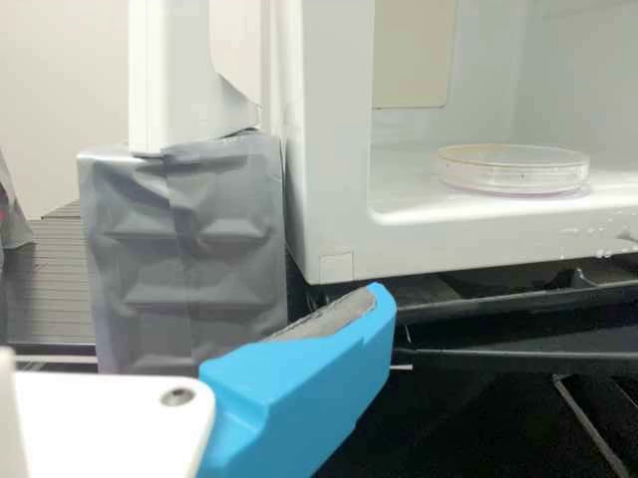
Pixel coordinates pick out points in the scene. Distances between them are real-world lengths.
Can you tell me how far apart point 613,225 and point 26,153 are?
908 mm

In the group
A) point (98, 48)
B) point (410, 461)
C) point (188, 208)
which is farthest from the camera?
point (98, 48)

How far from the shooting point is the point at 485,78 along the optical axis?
0.490 m

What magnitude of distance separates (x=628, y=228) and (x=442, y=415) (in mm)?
249

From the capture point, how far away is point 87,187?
227 millimetres

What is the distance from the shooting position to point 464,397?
1.501ft

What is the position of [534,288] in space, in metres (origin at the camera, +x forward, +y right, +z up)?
(0.279, 0.133, -0.031)

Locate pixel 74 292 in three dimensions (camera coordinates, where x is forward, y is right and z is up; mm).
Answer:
(414, -224, -50)

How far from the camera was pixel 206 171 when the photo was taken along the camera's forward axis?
22.3 centimetres

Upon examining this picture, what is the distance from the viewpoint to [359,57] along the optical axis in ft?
0.697

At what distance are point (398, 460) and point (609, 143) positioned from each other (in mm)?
332

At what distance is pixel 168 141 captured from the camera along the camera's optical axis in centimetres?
21.9

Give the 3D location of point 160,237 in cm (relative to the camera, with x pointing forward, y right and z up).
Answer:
(23.1, -8.1, 0.0)

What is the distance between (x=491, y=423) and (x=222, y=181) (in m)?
0.357

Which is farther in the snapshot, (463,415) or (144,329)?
(463,415)

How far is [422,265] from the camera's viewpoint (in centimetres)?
25.7

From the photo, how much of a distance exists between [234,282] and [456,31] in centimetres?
38.0

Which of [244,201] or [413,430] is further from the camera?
[413,430]

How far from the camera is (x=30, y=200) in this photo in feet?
2.762

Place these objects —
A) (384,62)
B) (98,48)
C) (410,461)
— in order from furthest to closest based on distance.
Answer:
1. (98,48)
2. (384,62)
3. (410,461)

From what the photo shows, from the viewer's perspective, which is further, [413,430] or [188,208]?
[413,430]

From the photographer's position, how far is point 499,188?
0.278 metres

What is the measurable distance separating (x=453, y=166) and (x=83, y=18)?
0.738 meters
